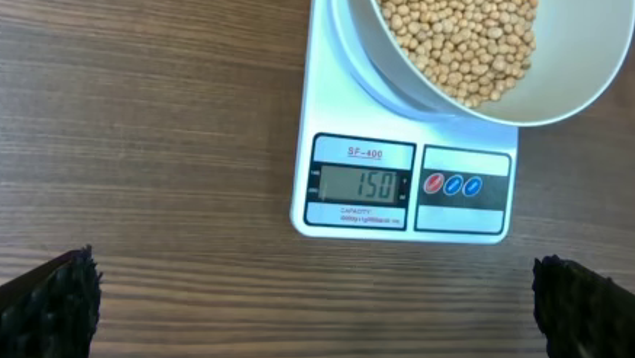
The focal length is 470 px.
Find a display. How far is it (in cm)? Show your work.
Pixel: (350, 184)
Edges: (320, 182), (397, 186)
Size in pixels = sqrt((397 - 320)^2 + (186 - 182)^2) = 77 px
True size ≈ 4.9 cm
Distance from the camera = focal length * true size / size in pixels = 470 * 4.9 / 77 = 29.9 cm
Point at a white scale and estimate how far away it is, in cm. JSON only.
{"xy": [403, 168], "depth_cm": 29.6}
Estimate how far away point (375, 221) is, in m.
0.29
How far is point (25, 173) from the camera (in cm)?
24.9
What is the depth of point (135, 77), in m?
0.27
